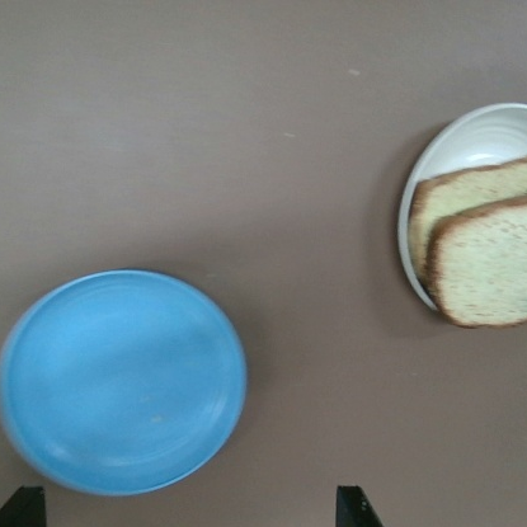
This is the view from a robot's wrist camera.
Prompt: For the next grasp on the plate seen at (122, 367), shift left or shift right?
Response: Hmm, left.

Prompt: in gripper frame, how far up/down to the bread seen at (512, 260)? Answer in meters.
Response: The gripper should go 0.082 meters up.

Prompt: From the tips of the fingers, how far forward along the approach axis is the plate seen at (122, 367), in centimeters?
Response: Still 25.7 centimeters.

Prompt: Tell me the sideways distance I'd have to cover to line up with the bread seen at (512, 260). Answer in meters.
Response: Maybe 0.258 meters to the right.

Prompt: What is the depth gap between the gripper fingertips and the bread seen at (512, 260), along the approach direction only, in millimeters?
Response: About 265 millimeters, forward only.

